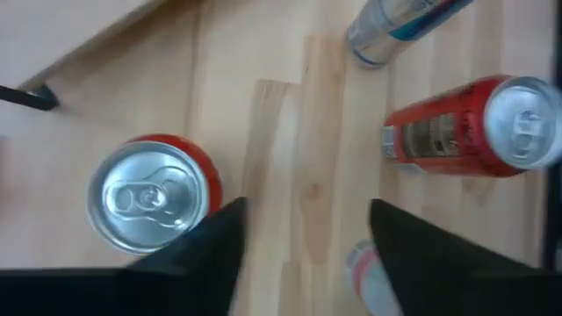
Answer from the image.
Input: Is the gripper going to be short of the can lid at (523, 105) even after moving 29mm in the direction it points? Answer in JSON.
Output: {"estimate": true}
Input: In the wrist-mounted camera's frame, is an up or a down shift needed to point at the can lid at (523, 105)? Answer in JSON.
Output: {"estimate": "up"}
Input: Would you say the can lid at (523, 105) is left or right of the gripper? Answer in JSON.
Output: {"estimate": "right"}
